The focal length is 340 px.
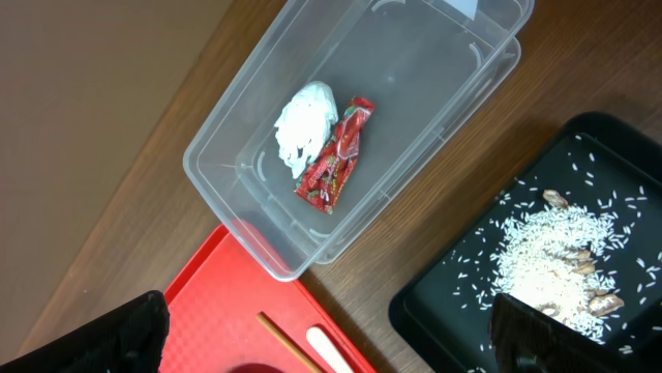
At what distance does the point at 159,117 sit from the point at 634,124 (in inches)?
22.82

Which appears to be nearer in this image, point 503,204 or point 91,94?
point 503,204

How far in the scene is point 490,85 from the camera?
34.1 cm

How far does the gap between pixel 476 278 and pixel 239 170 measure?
0.308 meters

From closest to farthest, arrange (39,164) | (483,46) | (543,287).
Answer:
1. (543,287)
2. (483,46)
3. (39,164)

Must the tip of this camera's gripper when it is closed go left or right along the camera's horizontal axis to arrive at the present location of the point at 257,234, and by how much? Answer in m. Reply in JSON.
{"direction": "left", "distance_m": 0.087}

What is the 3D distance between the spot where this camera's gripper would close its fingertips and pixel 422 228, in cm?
29.1

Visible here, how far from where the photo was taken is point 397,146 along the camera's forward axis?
374 millimetres

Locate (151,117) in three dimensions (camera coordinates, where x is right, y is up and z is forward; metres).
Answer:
(-0.269, 0.104, 0.509)

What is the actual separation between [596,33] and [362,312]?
36.5 centimetres

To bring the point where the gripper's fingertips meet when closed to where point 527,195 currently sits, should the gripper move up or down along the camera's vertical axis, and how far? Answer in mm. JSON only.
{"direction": "up", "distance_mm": 25}

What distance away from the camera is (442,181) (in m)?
0.359

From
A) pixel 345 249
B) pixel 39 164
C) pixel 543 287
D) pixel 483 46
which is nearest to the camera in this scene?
pixel 543 287

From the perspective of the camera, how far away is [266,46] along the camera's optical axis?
1.093 ft

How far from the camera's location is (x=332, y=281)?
0.404 metres

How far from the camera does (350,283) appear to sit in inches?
15.58

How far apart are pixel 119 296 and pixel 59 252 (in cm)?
13.4

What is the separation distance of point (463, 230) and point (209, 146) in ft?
0.939

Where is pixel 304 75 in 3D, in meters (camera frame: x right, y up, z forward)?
(-0.029, 0.136, 0.413)

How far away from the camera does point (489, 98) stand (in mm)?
343

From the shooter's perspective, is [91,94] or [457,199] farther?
[91,94]

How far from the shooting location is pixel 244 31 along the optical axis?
18.13 inches

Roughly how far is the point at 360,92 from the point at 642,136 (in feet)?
0.856

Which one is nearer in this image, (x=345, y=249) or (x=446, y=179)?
(x=446, y=179)

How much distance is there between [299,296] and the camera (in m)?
0.414

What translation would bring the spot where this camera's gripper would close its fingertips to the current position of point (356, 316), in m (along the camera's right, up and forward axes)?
(0.034, -0.118, 0.297)

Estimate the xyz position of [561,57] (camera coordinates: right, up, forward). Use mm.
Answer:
(224, 123, 319)
